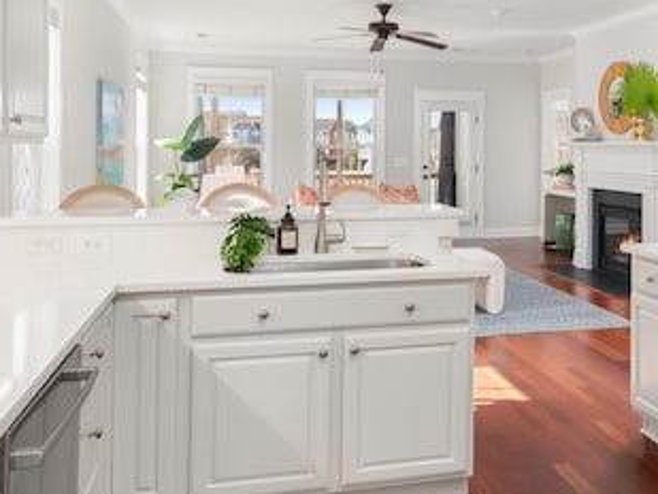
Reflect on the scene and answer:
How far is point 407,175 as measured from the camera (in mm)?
10895

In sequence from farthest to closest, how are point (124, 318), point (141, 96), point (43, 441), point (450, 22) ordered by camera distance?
1. point (141, 96)
2. point (450, 22)
3. point (124, 318)
4. point (43, 441)

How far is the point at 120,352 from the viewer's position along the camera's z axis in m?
2.69

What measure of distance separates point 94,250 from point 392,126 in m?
8.11

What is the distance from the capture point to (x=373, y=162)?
35.6 feet

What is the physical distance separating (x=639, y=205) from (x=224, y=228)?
17.3 feet

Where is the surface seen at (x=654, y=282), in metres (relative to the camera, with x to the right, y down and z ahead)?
(1.33, 0.15, 3.23)

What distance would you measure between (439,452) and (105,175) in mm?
4604

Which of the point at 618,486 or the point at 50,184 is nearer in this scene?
the point at 618,486

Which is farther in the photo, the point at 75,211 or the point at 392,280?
the point at 75,211

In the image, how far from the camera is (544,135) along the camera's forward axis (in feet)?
35.8

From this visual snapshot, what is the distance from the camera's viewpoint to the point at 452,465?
2.86m

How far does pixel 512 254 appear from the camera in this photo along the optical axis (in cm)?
945

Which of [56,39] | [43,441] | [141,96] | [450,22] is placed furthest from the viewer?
[141,96]

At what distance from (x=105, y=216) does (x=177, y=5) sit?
499 cm

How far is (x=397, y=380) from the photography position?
2791 mm

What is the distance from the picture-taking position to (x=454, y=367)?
2.82m

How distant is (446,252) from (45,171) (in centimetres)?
281

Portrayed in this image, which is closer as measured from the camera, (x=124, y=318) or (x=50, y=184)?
(x=124, y=318)

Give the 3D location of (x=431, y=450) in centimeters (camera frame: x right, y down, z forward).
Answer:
(36, 70, 284)

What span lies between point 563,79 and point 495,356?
21.2 feet

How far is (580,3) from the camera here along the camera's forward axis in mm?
6996

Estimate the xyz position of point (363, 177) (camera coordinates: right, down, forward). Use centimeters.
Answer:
(46, -91, 1087)
